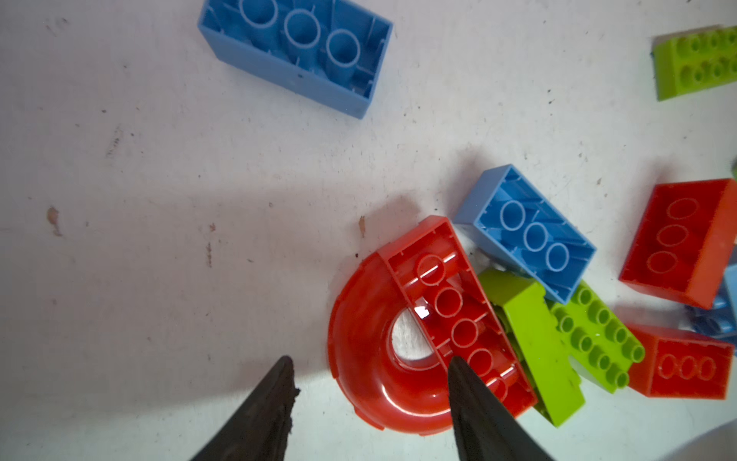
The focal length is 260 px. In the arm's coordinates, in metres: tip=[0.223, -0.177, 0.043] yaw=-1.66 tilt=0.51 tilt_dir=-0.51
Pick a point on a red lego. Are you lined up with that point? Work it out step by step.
Red lego: pixel (418, 274)
Where the gripper would land: (357, 347)
Error right in the image ≈ 0.024 m
Error up in the image ≈ 0.031 m
Image right, in the arm's axes = (cos(yaw), sin(yaw)) = (cos(-1.66), sin(-1.66)) = (-0.089, -0.996)
Image up, in the arm's axes = (-sin(yaw), cos(yaw)) = (0.996, -0.089)
Move = error right × image right + error up × image up = 0.024 × (-0.089, -0.996) + 0.031 × (0.996, -0.089) = (0.029, -0.027) m
Goal = tip + move = (0.223, -0.177) + (0.029, -0.027) = (0.252, -0.204) m
Distance to move = √(0.029² + (-0.027)²) = 0.040 m
Lined up (within 0.02 m)? 0.040 ≥ 0.02, so no
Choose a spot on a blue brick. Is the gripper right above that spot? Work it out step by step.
Blue brick: pixel (508, 218)
Where the gripper would land: (357, 347)
Error right in the image ≈ 0.072 m
Error up in the image ≈ 0.054 m
Image right, in the arm's axes = (cos(yaw), sin(yaw)) = (cos(-1.66), sin(-1.66)) = (-0.089, -0.996)
Image up, in the arm's axes = (-sin(yaw), cos(yaw)) = (0.996, -0.089)
Move = error right × image right + error up × image up = 0.072 × (-0.089, -0.996) + 0.054 × (0.996, -0.089) = (0.047, -0.077) m
Goal = tip + move = (0.223, -0.177) + (0.047, -0.077) = (0.270, -0.254) m
Distance to move = √(0.047² + (-0.077)²) = 0.090 m
Lined up (within 0.02 m)? 0.090 ≥ 0.02, so no
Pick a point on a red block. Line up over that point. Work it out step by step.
Red block: pixel (666, 269)
Where the gripper would land: (357, 347)
Error right in the image ≈ 0.176 m
Error up in the image ≈ 0.027 m
Image right, in the arm's axes = (cos(yaw), sin(yaw)) = (cos(-1.66), sin(-1.66)) = (-0.089, -0.996)
Image up, in the arm's axes = (-sin(yaw), cos(yaw)) = (0.996, -0.089)
Move = error right × image right + error up × image up = 0.176 × (-0.089, -0.996) + 0.027 × (0.996, -0.089) = (0.011, -0.178) m
Goal = tip + move = (0.223, -0.177) + (0.011, -0.178) = (0.234, -0.355) m
Distance to move = √(0.011² + (-0.178)²) = 0.178 m
Lined up to begin with (within 0.02 m)? 0.178 ≥ 0.02, so no
